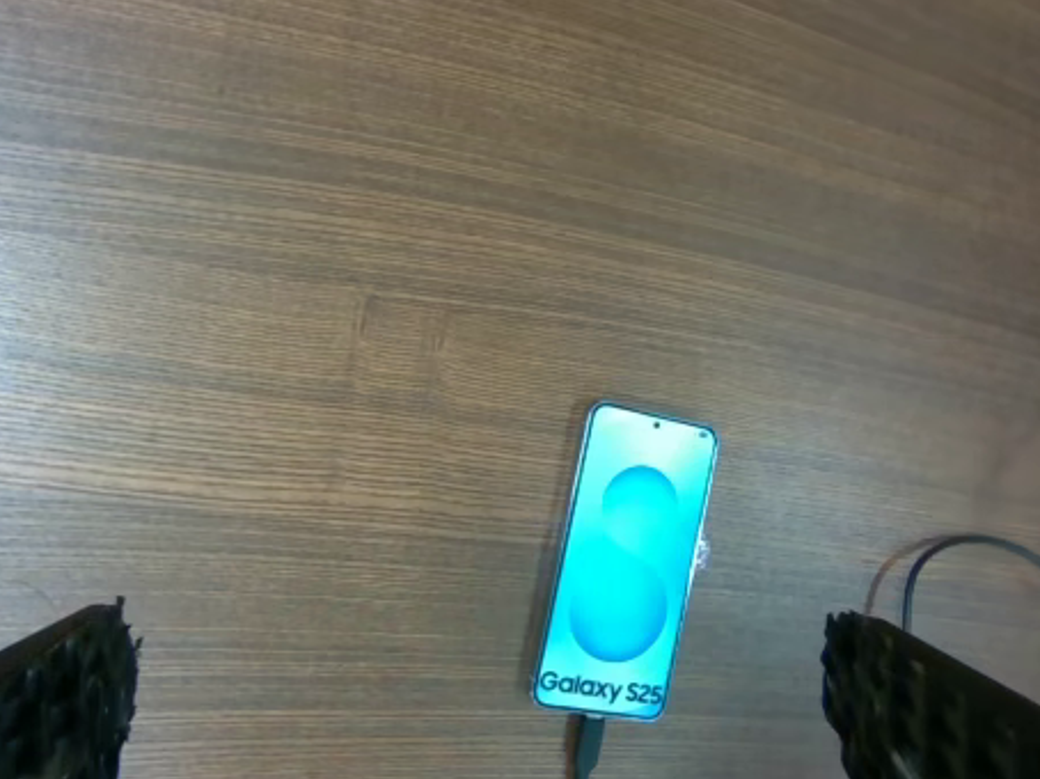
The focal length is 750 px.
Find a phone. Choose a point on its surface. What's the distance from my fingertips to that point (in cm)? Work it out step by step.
Where the fingertips would meet: pixel (486, 650), depth: about 9.5 cm
Phone: pixel (647, 454), depth: about 36.1 cm
Ahead = object depth - fingertip depth = 36.1 - 9.5 = 26.6 cm
Right of the fingertips: about 7.5 cm
Down from the fingertips: about -0.1 cm
Total distance = sqrt(ahead^2 + right^2 + down^2) = sqrt(26.6^2 + 7.5^2 + (-0.1)^2) = 27.6 cm
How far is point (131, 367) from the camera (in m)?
0.30
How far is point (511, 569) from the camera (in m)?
0.35
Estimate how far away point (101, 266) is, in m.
0.30
